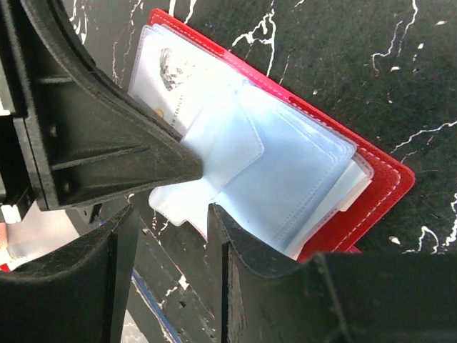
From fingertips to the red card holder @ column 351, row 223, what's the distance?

Measured from the fingertips, the red card holder is 80 millimeters away.

